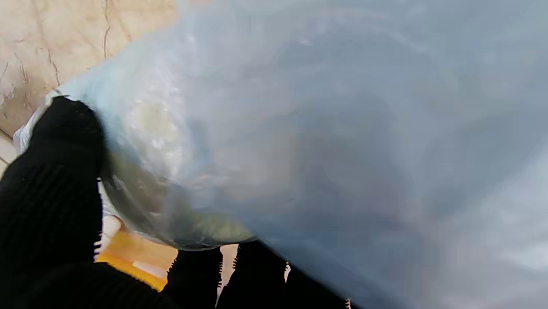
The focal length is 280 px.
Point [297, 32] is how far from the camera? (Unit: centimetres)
Approximately 10.4 cm.
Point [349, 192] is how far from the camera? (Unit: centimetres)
Approximately 10.0 cm.
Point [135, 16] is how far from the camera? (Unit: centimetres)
Approximately 14.7 cm.
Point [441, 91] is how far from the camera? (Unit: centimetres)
Approximately 9.5 cm.
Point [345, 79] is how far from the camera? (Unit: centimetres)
Approximately 10.1 cm.
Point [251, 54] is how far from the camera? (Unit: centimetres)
Approximately 10.9 cm.
